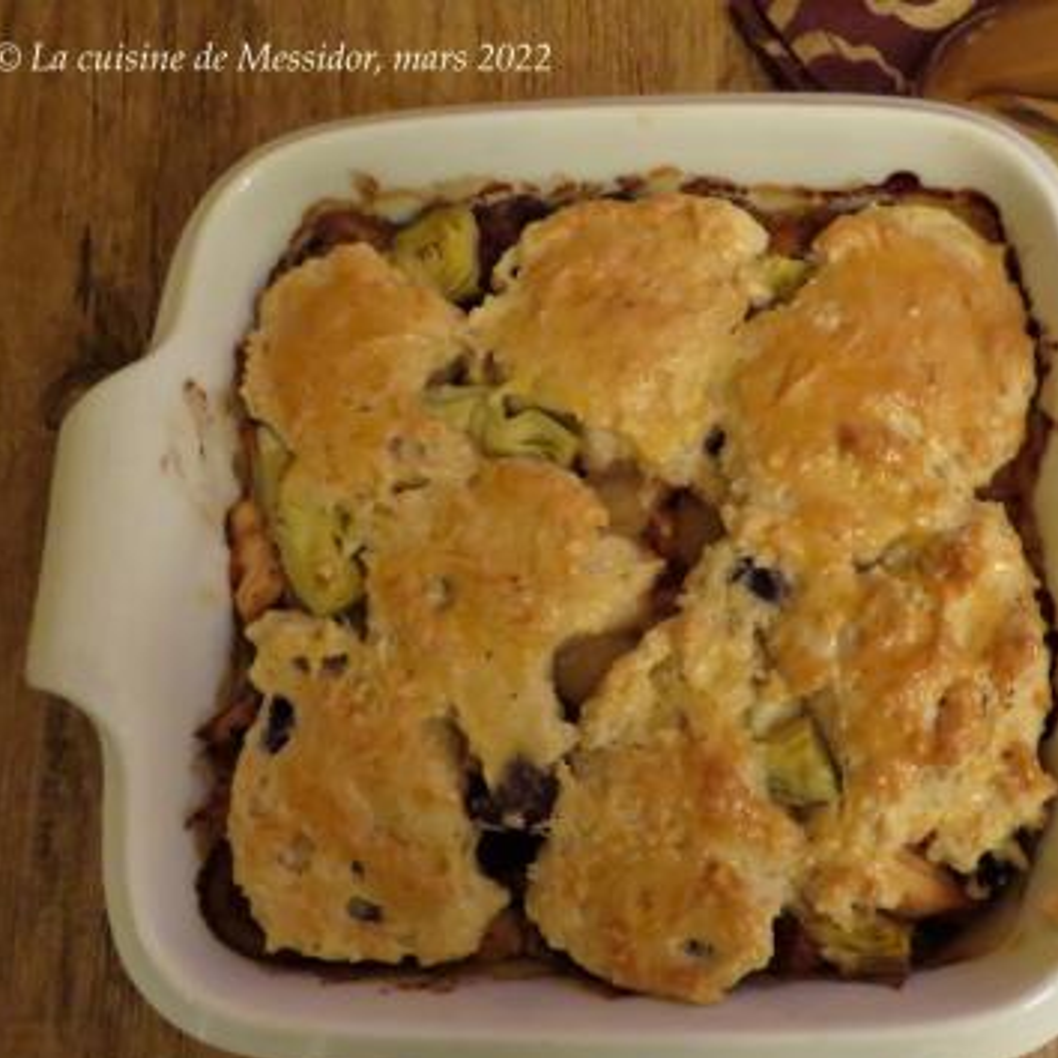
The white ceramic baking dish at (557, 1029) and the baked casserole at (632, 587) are 10.9 centimeters apart.
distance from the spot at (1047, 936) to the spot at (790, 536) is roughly 11.4 centimeters
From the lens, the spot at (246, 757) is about 52.9 centimeters away.
